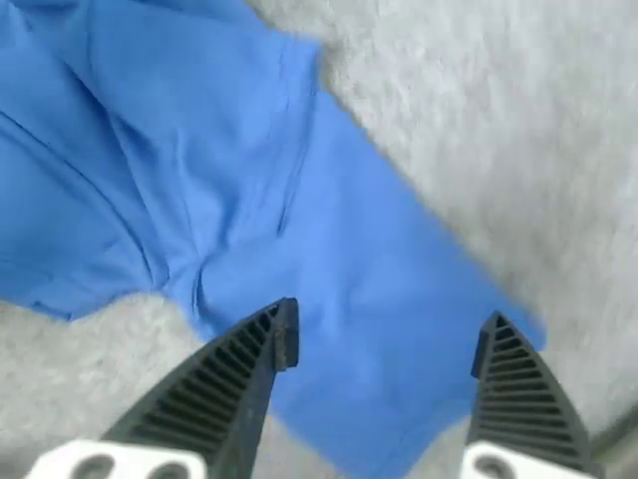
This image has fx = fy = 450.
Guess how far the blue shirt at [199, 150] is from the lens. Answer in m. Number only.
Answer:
0.234
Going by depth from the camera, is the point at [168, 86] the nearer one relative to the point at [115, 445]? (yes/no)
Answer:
no
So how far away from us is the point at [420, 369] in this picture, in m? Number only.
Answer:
0.274
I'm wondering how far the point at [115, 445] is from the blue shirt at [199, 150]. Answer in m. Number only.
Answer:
0.182
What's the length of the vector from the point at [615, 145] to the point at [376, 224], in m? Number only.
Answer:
0.143
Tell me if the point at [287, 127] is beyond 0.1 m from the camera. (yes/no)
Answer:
yes
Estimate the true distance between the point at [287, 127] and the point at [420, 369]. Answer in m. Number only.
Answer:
0.163
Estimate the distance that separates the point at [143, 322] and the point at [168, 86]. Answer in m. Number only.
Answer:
0.128
